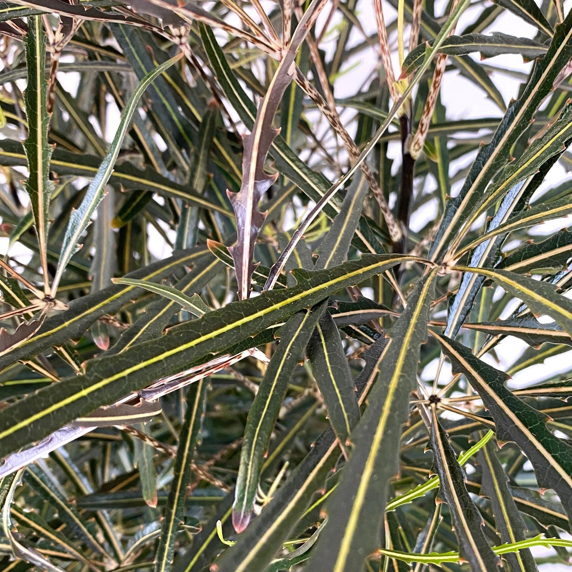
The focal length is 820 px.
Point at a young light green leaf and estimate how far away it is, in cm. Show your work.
Location: (104, 172)
Opposite edges: (52, 288), (176, 55)
Size in the image = √((176 − 52)² + (288 − 55)²) = 264 px
True size ≈ 9.5 cm
Distance = focal length × true size ÷ size in the image = 820 × 9.5 ÷ 264 = 29.5 cm
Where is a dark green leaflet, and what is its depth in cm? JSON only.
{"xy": [245, 558], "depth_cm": 19.7}
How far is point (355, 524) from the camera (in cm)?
16.9
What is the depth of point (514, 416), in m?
0.242
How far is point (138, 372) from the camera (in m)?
0.213
